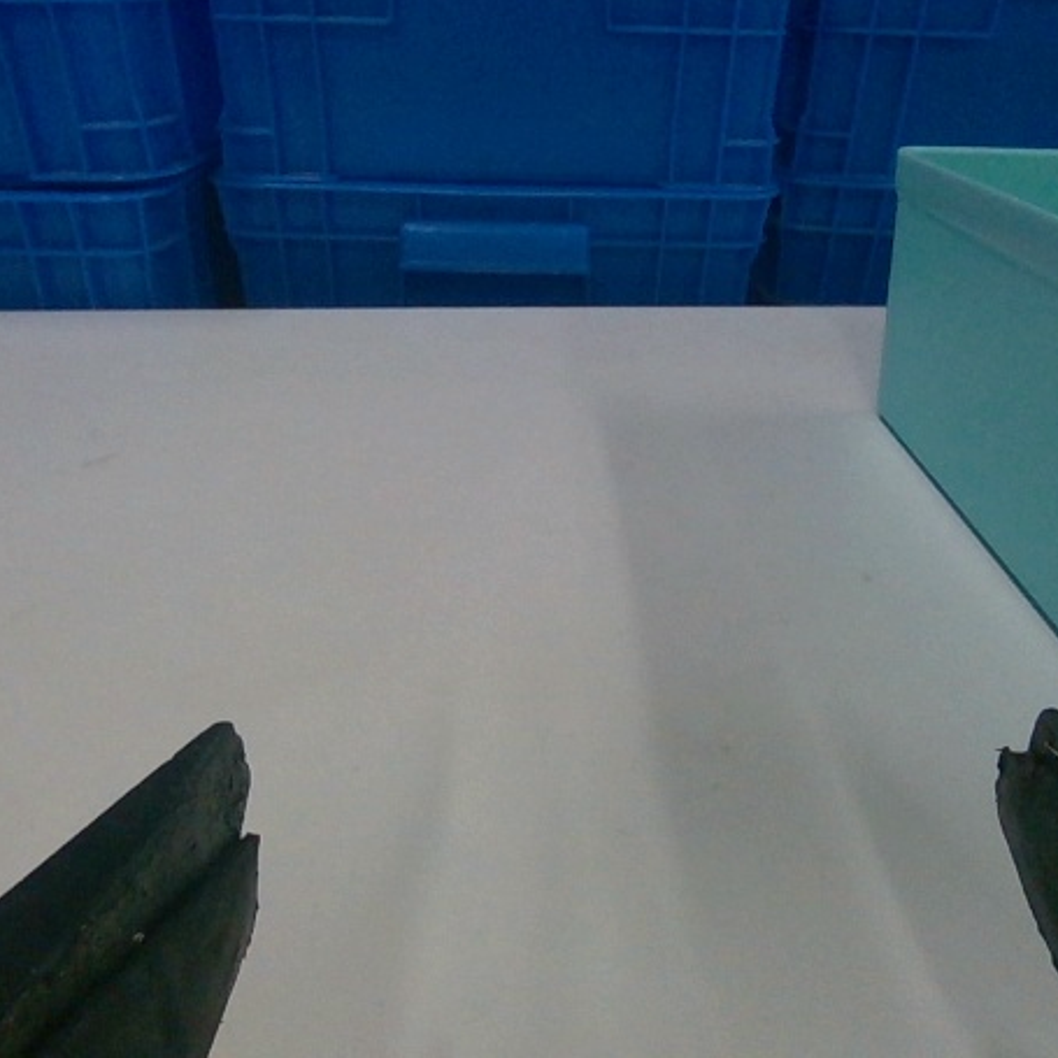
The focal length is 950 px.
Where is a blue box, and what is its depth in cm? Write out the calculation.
Pixel: (547, 63)
Endpoints: (222, 65), (777, 65)
Size in the image = 777 - 222 = 555 px
True size ≈ 28.3 cm
Distance = focal length · true size / size in the image = 950 · 28.3 / 555 = 48.4 cm
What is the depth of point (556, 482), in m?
0.335
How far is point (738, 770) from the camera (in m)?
0.219
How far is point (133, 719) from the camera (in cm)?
23.0
